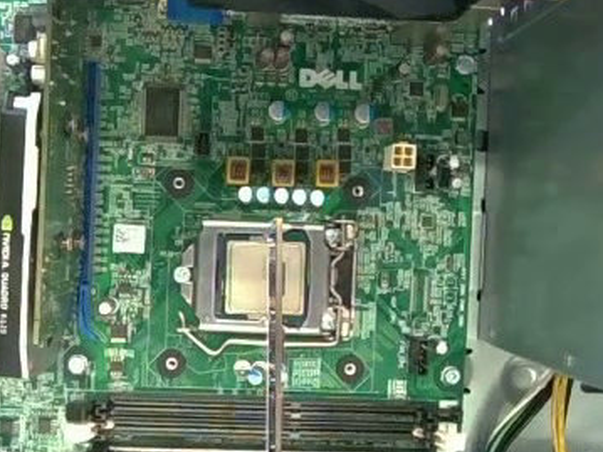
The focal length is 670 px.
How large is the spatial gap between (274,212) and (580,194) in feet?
0.374

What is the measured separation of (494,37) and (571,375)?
0.489 ft

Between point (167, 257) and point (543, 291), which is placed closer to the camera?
point (543, 291)

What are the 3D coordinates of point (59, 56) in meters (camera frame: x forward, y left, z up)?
(0.207, 0.077, 0.054)

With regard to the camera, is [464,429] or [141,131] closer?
[141,131]

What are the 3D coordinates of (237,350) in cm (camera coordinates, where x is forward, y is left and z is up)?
(27.6, 2.7, -5.2)

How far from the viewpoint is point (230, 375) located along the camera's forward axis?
276 millimetres

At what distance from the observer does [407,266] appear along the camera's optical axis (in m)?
0.288

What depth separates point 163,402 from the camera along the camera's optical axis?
269mm

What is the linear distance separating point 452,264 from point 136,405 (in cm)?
14.5

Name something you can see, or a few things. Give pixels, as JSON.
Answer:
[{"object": "processor socket", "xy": [262, 278]}]

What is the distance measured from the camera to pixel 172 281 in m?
0.273

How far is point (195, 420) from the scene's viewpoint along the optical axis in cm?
27.1

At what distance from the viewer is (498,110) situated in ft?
0.960

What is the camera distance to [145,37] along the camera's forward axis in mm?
274

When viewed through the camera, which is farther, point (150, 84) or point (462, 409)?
point (462, 409)

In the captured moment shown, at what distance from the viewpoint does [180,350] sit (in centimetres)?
27.3

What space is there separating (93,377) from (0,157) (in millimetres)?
109
